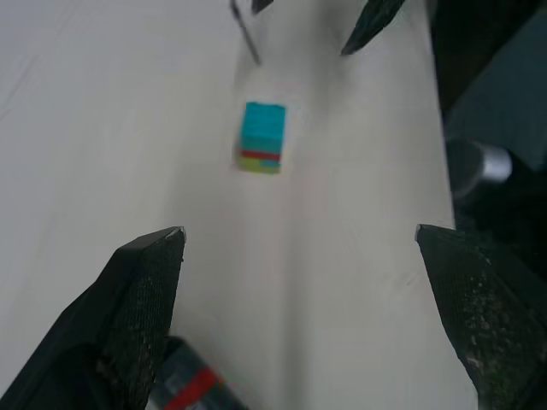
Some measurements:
Need the closer of the spot at 320,270 and the spot at 326,129 to the camera.
(a) the spot at 326,129 (b) the spot at 320,270
Answer: b
Need the closer of the spot at 496,396 and the spot at 323,96 to the camera.
(a) the spot at 496,396 (b) the spot at 323,96
Answer: a
Need the closer of the spot at 332,78 and the spot at 507,301 to the camera.
(a) the spot at 507,301 (b) the spot at 332,78
Answer: a
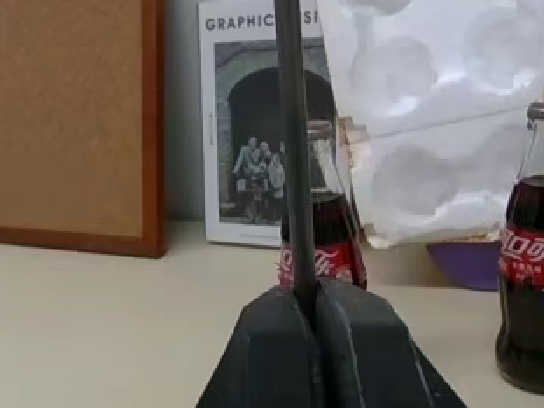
Need the closer of the spot at 254,188 and the spot at 469,240 to the camera.
(a) the spot at 254,188 (b) the spot at 469,240
Answer: b
Need the closer of the spot at 347,219 and the spot at 490,39 to the camera.
(a) the spot at 490,39 (b) the spot at 347,219
Answer: b
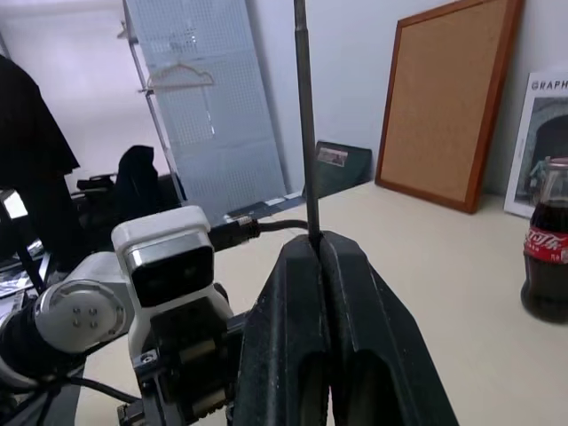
Need the closer of the spot at 563,281 and the spot at 209,245 to the camera.
(a) the spot at 563,281 (b) the spot at 209,245
Answer: b
Need the closer of the spot at 137,240 and the spot at 287,268 to the camera.
(a) the spot at 137,240 (b) the spot at 287,268
Answer: b
